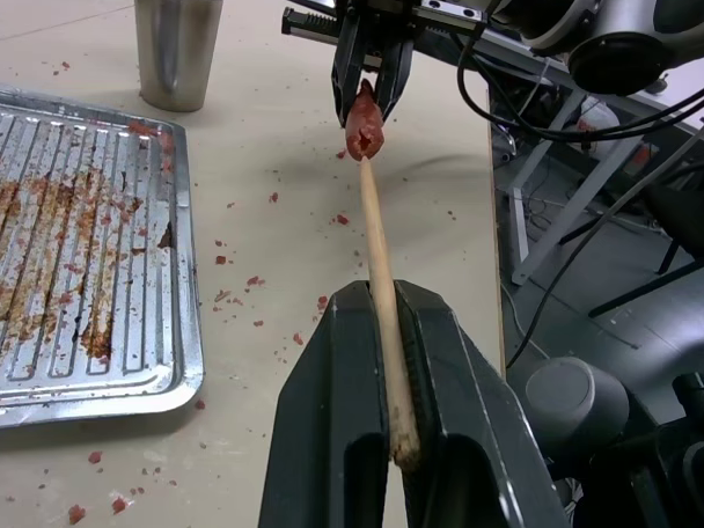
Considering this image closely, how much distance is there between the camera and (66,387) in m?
0.164

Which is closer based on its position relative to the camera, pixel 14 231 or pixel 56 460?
pixel 56 460

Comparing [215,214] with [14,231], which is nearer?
[14,231]

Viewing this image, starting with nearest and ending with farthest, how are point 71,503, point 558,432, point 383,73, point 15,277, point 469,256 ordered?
point 71,503 < point 15,277 < point 383,73 < point 469,256 < point 558,432

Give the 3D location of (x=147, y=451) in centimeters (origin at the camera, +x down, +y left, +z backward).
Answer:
(6.5, 7.1, -15.7)

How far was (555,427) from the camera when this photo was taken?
0.403 m

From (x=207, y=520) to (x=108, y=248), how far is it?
0.137m

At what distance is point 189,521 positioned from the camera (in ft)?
0.477

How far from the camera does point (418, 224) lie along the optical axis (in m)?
0.316

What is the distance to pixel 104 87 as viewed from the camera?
1.105 feet

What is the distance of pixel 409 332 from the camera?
0.249 ft

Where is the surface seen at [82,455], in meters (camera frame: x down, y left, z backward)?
(0.064, 0.090, -0.151)

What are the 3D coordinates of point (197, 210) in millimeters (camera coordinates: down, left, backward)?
(-31, 88, -260)

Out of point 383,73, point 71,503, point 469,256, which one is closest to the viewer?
point 71,503

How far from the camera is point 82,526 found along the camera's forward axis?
0.449 feet

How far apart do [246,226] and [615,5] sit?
286 millimetres

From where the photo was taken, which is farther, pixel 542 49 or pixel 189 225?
pixel 542 49

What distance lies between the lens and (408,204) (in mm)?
331

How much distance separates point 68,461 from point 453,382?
0.475 feet

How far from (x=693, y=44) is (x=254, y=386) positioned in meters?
0.349

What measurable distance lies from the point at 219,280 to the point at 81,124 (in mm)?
158

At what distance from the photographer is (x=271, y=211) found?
10.83 inches

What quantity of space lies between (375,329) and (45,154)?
0.868ft
